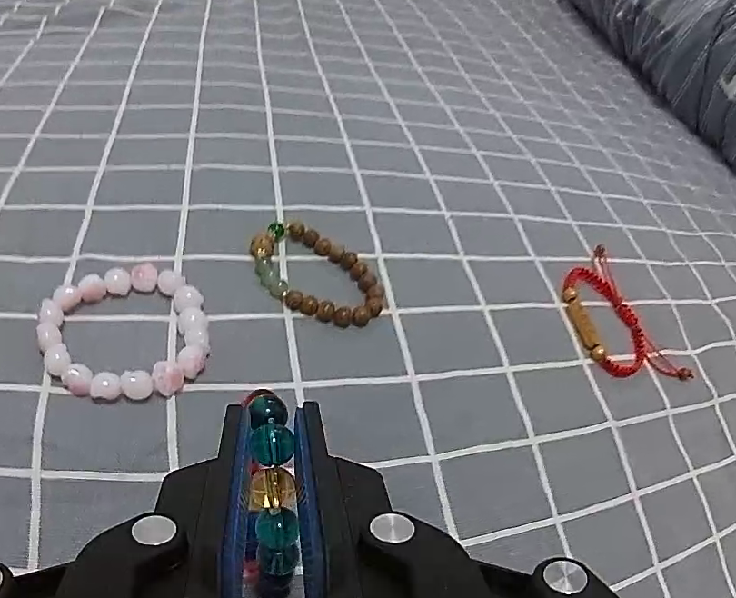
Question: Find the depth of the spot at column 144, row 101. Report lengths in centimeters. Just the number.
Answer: 34.3

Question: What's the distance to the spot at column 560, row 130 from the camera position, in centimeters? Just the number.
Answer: 47.2

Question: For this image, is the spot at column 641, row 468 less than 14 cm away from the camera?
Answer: no

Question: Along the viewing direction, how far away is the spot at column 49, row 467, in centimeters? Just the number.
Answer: 16.7

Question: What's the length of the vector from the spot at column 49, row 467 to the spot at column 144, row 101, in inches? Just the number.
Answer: 10.5

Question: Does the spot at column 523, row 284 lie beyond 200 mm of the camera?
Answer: yes

